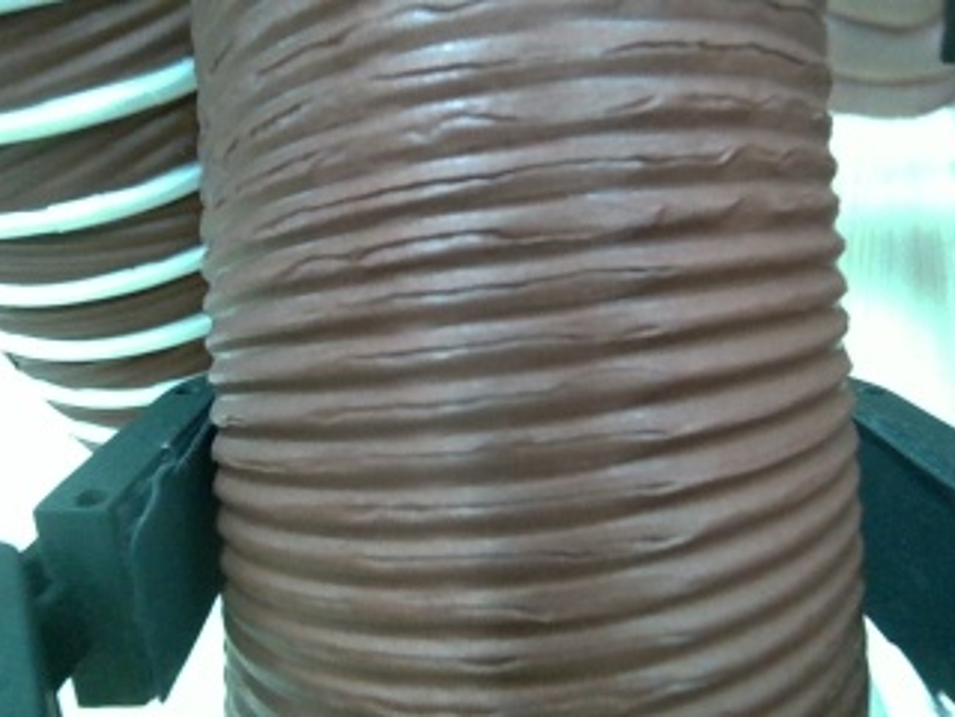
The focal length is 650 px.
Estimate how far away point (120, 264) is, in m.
0.110
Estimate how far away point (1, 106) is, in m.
0.090
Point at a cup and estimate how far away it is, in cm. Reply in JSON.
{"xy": [526, 374], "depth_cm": 5.5}
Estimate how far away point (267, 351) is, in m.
0.065
